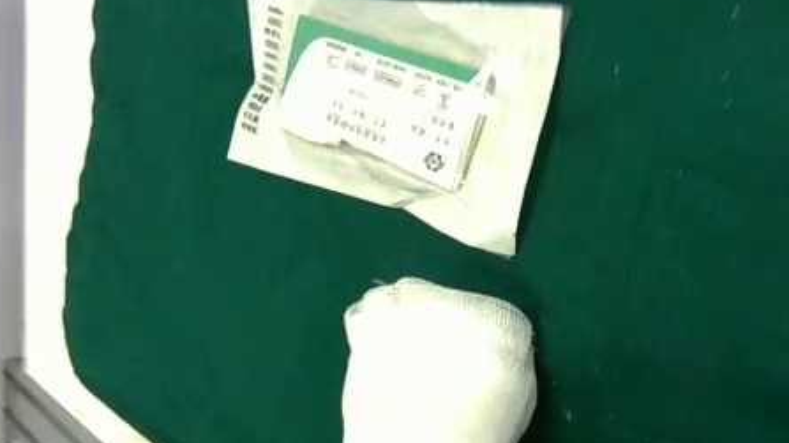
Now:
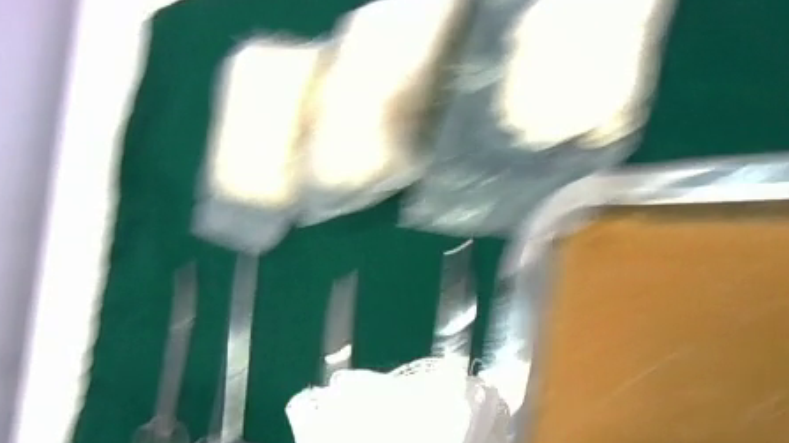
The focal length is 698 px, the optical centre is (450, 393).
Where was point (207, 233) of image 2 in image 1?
out of view
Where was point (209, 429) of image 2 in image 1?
out of view
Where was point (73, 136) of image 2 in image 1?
out of view
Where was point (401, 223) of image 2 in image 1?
out of view
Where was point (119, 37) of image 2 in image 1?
out of view
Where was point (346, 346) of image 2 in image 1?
out of view
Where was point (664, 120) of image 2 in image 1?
out of view
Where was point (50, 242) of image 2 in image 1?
out of view
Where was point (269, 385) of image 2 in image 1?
out of view
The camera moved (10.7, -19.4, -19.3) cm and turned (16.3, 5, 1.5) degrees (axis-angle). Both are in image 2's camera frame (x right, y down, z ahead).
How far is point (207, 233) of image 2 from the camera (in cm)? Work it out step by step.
Match in image 1: out of view, so can't triangulate
Depth ≈ 45.5 cm
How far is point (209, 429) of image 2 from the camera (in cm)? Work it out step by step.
Match in image 1: out of view, so can't triangulate
Depth ≈ 43.5 cm
